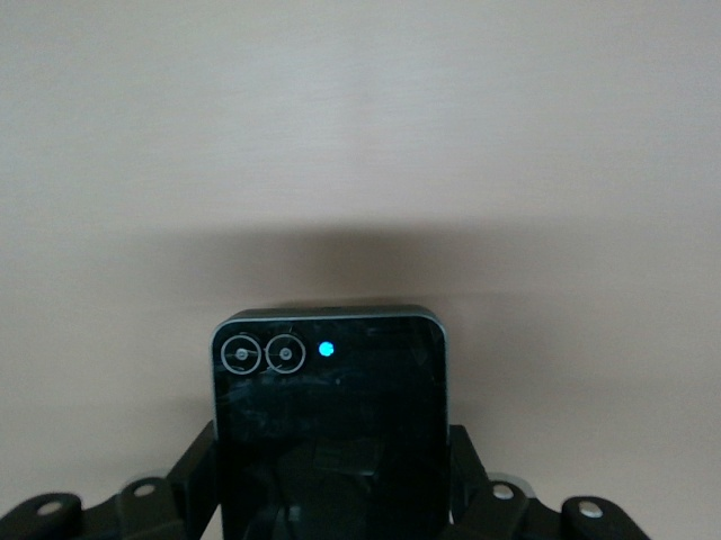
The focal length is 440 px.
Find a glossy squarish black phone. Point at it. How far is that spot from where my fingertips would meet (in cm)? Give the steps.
Where the fingertips would meet: pixel (336, 439), depth ≈ 16.4 cm
Glossy squarish black phone: pixel (331, 411), depth ≈ 13.3 cm
Forward = object depth − fingertip depth = 13.3 − 16.4 = -3.1 cm
Right of the fingertips ≈ 0.0 cm
Down from the fingertips ≈ -2.1 cm
Total distance = √(forward² + right² + down²) = √((-3.1)² + 0.0² + (-2.1)²) = 3.7 cm
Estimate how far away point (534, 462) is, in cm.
19.4
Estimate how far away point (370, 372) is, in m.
0.13
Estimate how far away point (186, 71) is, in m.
0.16
